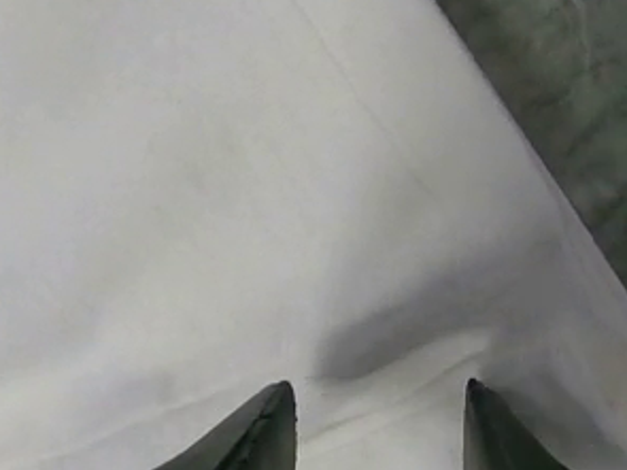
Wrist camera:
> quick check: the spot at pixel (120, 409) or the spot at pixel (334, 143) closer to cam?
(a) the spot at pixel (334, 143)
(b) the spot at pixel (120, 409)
(a) the spot at pixel (334, 143)
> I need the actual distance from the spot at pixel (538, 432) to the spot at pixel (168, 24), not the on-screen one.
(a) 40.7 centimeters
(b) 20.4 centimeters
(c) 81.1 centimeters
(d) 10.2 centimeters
(d) 10.2 centimeters
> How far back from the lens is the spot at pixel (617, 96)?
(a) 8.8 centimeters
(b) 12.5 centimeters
(b) 12.5 centimeters
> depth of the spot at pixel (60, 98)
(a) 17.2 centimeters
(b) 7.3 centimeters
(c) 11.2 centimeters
(a) 17.2 centimeters
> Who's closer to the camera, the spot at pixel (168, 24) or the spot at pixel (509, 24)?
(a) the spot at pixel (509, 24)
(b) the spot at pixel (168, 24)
(a) the spot at pixel (509, 24)
